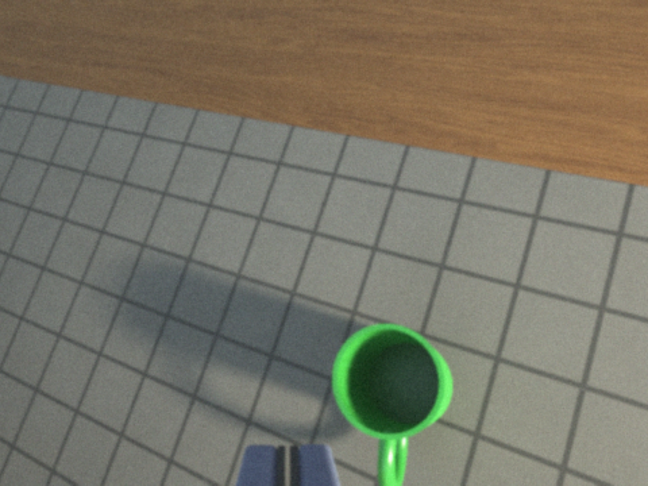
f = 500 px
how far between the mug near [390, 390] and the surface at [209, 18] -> About 1578 mm, straight-line.
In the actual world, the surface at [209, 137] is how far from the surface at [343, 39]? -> The distance is about 1089 mm.
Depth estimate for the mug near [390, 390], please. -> Approximately 385 mm.
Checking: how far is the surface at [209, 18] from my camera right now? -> Estimated at 1636 mm.
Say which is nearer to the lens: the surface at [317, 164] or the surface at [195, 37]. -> I'd say the surface at [317, 164].
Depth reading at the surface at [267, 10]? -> The depth is 1575 mm.
